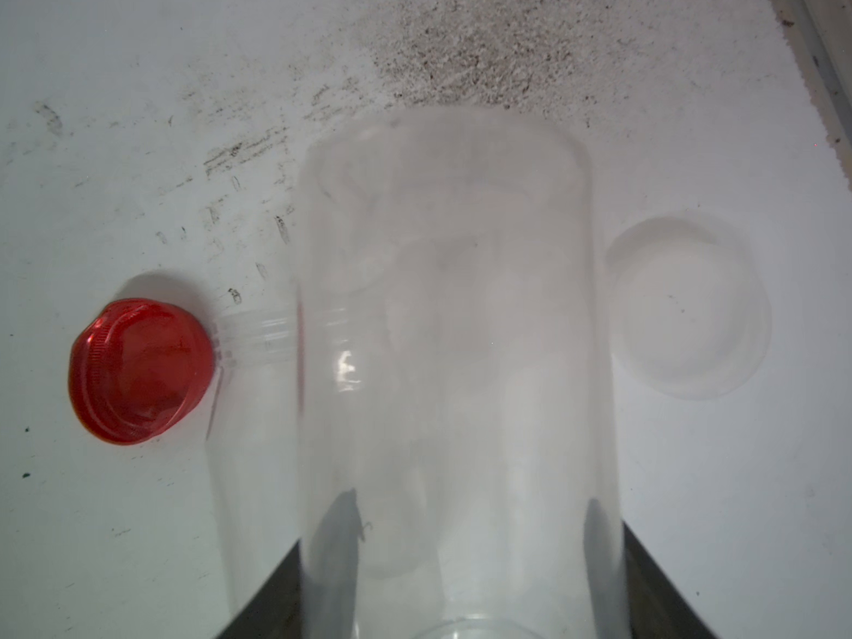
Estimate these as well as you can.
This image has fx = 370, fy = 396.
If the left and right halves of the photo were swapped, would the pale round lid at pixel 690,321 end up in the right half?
no
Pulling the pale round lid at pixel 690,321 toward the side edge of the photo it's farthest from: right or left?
left
